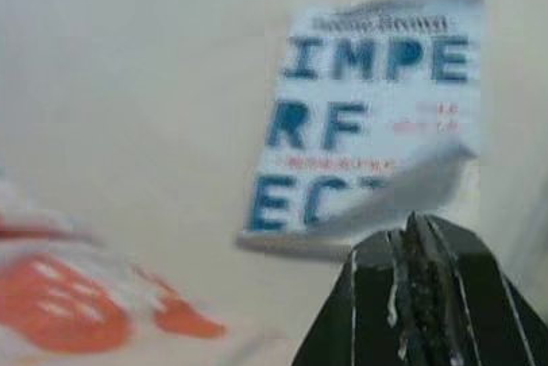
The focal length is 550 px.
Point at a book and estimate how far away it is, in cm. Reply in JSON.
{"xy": [373, 137], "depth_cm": 34.5}
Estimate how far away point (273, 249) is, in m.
0.319
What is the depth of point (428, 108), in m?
0.352
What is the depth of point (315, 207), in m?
0.323
